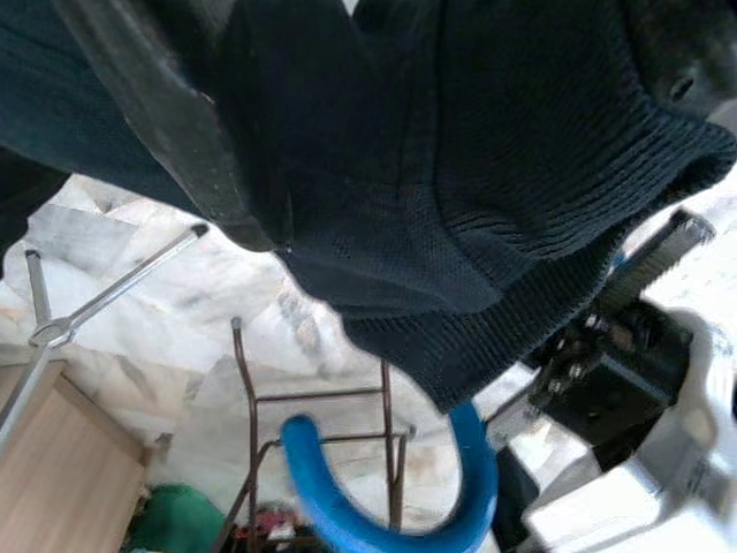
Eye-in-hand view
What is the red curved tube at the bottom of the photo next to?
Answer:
The curved tube is blue, not red.
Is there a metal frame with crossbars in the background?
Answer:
Yes, a brown metal frame with crossbars stands on the floor.
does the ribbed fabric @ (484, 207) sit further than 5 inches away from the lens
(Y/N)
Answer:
N
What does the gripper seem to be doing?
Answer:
It seems to be handling a dark piece of clothing or fabric, possibly with a hanger or rack nearby.
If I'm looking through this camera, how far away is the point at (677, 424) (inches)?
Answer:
The depth is 5.1 inches.
